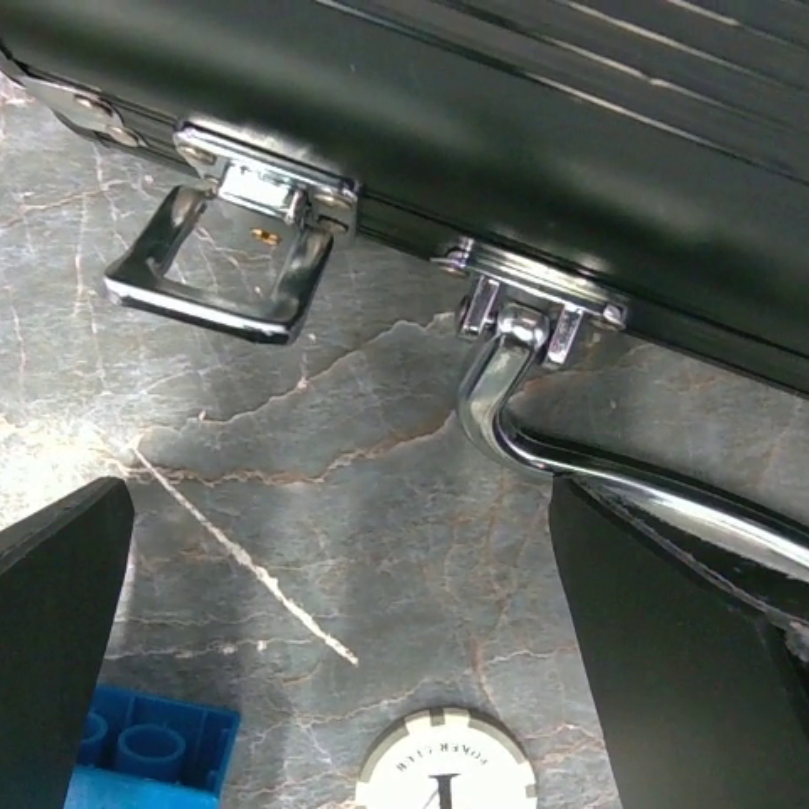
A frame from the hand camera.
teleop check: sideways distance from claw to the black case at <784, 160>? Reply in plain English. Measured sideways from the fingers, the position of the black case at <784, 160> is 56 mm to the right.
Say whether the blue block at <154, 750> is left of the gripper. (Y/N) Y
What's the depth of the blue block at <154, 750> in this frame? Reply in plain English. Measured from the camera, the blue block at <154, 750> is 127 mm away.
